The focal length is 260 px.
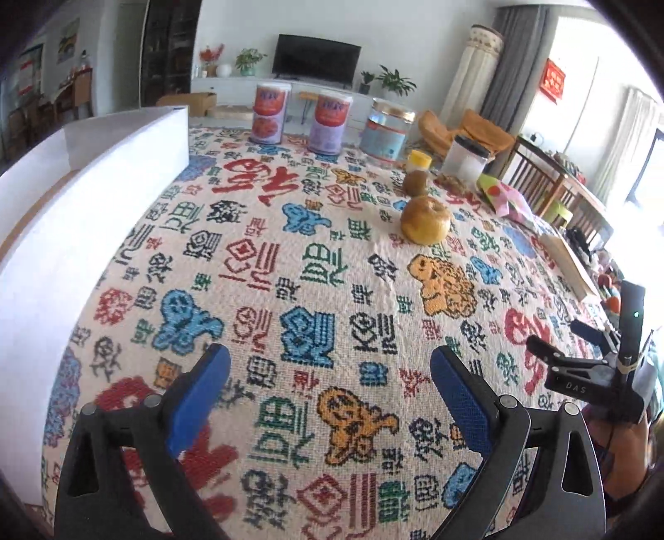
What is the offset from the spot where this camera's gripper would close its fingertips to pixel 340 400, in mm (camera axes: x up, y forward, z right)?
(-55, 38, 9)

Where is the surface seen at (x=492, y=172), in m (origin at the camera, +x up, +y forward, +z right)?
(1.014, 2.008, 1.621)

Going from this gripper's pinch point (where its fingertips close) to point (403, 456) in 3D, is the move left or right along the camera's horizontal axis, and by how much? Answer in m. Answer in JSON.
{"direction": "right", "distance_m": 0.054}

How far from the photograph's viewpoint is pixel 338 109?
377mm

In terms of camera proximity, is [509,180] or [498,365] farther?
[509,180]

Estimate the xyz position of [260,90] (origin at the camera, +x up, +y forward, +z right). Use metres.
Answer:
(0.330, 0.362, -0.122)

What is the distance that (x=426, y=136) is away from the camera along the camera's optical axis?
1.68m

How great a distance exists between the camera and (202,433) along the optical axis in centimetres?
13.0

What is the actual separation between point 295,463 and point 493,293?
290mm

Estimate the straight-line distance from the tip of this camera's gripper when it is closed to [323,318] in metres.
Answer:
0.08

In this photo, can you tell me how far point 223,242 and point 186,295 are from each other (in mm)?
72

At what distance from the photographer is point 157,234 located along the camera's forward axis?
0.23 meters

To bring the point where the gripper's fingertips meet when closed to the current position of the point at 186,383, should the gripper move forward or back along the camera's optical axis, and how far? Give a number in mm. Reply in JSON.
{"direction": "back", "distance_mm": 55}

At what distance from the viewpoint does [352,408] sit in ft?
0.54

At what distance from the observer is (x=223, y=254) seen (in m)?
0.23

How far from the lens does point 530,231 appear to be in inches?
19.01

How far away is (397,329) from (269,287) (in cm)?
12.0

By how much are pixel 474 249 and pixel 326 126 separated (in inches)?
12.75

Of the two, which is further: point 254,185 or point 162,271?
point 254,185

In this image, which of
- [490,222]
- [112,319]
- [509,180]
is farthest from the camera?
[509,180]

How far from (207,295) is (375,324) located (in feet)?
0.48

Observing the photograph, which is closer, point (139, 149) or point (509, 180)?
point (139, 149)

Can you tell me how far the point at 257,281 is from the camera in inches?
8.80

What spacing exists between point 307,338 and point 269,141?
39.6 cm

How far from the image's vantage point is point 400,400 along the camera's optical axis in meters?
0.17

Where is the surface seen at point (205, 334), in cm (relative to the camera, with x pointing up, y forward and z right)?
(-4.6, 17.8, -9.5)

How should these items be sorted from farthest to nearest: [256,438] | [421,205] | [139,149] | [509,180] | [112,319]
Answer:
1. [509,180]
2. [421,205]
3. [139,149]
4. [112,319]
5. [256,438]
